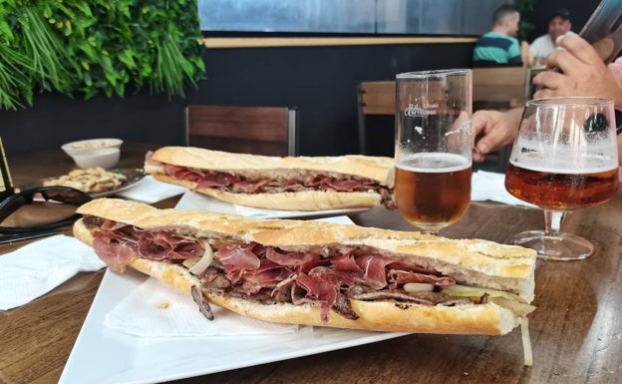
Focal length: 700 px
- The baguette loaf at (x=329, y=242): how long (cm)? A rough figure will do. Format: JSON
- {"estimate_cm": 29}
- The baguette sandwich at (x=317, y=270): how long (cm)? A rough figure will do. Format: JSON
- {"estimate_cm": 30}
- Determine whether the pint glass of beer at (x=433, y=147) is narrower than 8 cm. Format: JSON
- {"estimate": true}
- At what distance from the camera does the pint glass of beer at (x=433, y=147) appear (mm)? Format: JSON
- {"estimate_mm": 527}
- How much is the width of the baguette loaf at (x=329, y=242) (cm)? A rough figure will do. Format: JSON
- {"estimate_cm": 6}
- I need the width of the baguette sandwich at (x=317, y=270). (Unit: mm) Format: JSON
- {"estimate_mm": 65}
